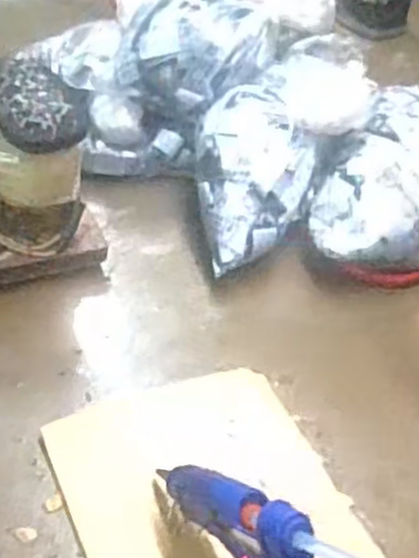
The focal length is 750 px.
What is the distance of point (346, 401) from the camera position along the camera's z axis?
518 mm

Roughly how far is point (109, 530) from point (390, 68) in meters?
0.734

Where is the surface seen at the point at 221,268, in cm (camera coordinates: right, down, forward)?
(0.9, -0.7, 56.7)

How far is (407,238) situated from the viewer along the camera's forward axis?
0.585 meters

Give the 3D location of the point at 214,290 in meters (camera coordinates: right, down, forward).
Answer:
(0.004, 0.010, 0.587)

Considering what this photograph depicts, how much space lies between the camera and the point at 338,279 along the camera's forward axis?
0.614m

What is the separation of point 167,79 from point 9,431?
0.327m

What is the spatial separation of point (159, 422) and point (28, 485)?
0.299 feet

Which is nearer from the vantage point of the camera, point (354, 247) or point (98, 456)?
point (98, 456)

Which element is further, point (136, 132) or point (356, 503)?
point (136, 132)

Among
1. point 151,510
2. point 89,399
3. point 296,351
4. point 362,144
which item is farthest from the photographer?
point 362,144

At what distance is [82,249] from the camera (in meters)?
0.559

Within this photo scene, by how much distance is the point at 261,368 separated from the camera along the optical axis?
0.529 m

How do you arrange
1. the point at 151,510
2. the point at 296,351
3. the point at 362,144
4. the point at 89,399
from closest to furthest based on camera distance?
1. the point at 151,510
2. the point at 89,399
3. the point at 296,351
4. the point at 362,144

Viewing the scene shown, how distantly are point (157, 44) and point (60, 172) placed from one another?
0.559 ft

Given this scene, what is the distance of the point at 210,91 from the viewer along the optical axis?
0.649m

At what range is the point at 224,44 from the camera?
638 millimetres

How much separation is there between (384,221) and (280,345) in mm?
129

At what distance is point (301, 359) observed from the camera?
0.542m

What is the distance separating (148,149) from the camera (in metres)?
0.660

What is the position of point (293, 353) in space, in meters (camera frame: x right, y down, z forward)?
(0.061, 0.055, 0.545)

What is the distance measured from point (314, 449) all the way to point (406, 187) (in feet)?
0.768

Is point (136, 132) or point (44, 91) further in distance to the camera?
point (136, 132)
